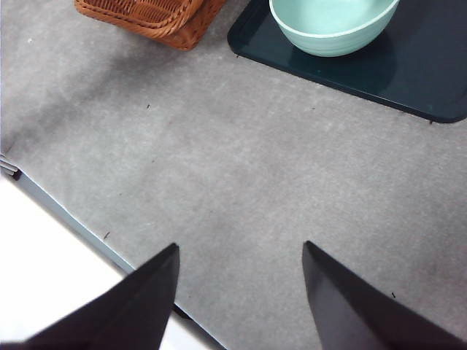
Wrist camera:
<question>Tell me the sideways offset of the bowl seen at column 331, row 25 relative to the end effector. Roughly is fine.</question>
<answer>With respect to the gripper tips, the lateral displacement of the bowl is 10 centimeters to the right.</answer>
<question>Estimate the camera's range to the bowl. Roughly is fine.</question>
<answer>In this image, the depth of the bowl is roughly 35 centimeters.</answer>
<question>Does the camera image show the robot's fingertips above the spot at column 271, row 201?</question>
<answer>No.</answer>
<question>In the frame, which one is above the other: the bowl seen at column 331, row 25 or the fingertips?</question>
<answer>In the frame, the bowl seen at column 331, row 25 is above the fingertips.</answer>
